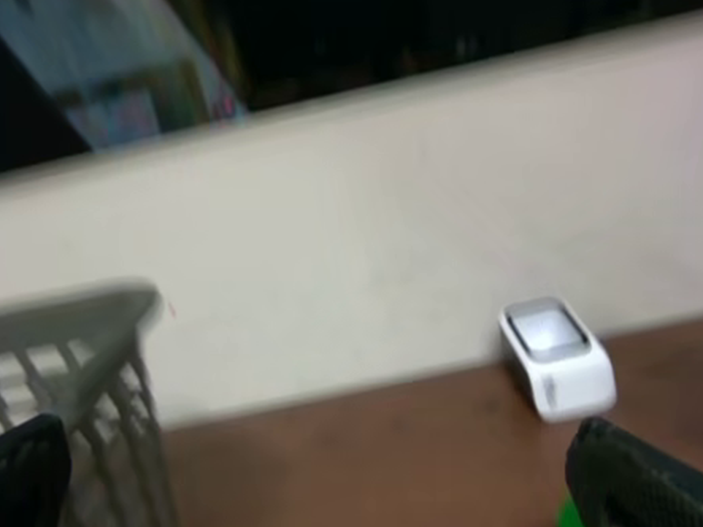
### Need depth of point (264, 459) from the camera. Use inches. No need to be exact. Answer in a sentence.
I'd say 23 inches.

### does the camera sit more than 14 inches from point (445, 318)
yes

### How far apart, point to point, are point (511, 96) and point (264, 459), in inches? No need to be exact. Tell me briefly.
Somewhere around 20 inches.

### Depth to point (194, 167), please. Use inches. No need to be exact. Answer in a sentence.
Point (194, 167) sits about 24 inches away.

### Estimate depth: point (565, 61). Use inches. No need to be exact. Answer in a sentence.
It's 24 inches away.

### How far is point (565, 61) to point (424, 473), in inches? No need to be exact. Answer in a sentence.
I get 19 inches.

